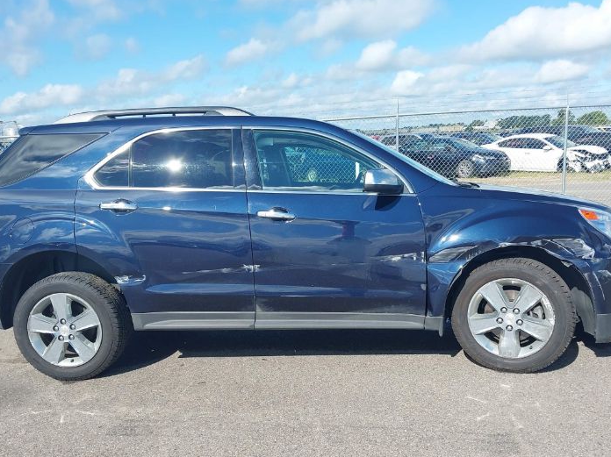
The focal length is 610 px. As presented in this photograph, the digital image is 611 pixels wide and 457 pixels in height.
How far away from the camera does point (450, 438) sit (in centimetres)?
336

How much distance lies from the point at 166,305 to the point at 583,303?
292 cm

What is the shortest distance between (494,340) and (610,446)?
119cm

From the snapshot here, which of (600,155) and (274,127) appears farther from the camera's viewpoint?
(600,155)

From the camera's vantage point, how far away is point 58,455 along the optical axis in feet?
11.0

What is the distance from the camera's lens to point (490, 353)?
4201mm

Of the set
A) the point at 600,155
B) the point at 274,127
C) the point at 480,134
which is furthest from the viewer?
the point at 600,155

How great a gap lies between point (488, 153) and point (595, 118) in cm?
292

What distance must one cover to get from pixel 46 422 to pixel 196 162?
1952 millimetres

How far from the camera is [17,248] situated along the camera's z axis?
4.31 m

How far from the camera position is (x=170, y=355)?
15.9 feet

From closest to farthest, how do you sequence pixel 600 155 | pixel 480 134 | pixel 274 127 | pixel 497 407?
pixel 497 407
pixel 274 127
pixel 480 134
pixel 600 155

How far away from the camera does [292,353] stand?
4765 millimetres

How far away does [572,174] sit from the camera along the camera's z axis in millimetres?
16131

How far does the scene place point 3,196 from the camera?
439 centimetres

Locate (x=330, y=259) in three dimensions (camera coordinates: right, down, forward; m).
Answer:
(0.17, 0.21, 4.15)

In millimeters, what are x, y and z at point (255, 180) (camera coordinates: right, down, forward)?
(-347, -337, 4297)

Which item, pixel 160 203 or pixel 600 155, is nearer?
pixel 160 203

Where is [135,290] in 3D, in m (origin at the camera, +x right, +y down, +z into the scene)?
(-1.19, 0.44, 4.29)

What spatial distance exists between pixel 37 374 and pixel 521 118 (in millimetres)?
10925

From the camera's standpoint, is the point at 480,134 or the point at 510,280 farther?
the point at 480,134

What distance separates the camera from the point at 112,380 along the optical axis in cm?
438

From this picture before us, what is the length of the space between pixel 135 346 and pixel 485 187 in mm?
3095
